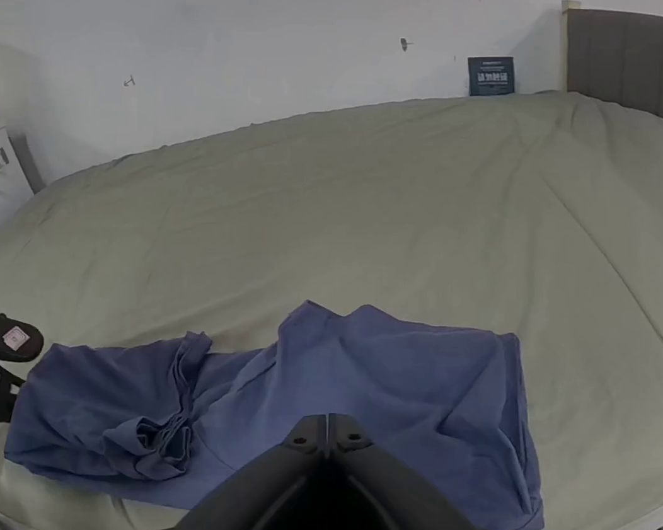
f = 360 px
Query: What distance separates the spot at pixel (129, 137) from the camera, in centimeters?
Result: around 122.2 centimeters
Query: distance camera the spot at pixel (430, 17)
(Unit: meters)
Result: around 0.991 meters
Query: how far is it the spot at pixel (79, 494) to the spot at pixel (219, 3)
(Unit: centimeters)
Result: around 131.5 centimeters
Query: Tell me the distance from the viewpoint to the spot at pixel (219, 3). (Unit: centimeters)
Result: around 95.7 centimeters
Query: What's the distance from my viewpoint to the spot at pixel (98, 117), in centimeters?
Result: around 116.5 centimeters
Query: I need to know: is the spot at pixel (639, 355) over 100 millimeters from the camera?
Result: yes
